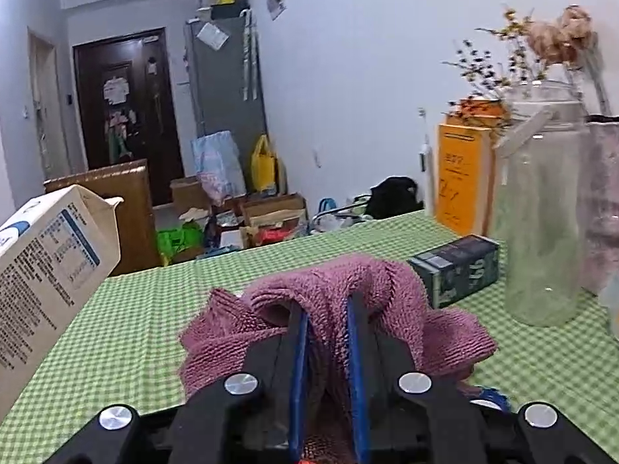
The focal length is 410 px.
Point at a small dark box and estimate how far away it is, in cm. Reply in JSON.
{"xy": [457, 269], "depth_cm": 51.5}
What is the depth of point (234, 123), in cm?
304.8
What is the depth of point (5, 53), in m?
2.100
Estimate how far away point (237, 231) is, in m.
2.205
